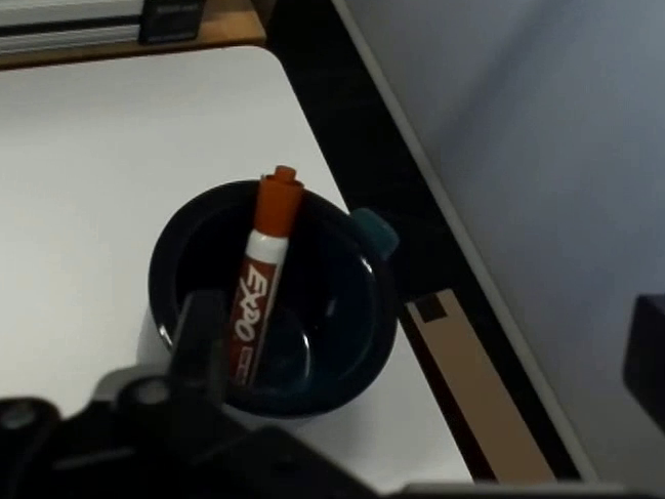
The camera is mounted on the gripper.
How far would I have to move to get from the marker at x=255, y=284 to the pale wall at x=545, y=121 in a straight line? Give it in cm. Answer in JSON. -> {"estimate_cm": 93.1}
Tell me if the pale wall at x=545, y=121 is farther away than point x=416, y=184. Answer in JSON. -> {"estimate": false}
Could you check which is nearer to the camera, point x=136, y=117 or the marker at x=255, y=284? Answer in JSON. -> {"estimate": "marker at x=255, y=284"}
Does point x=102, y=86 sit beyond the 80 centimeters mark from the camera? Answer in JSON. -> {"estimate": false}
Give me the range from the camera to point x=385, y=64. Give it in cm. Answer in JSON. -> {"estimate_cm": 148.8}
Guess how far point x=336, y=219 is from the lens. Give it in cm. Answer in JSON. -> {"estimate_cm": 32.9}
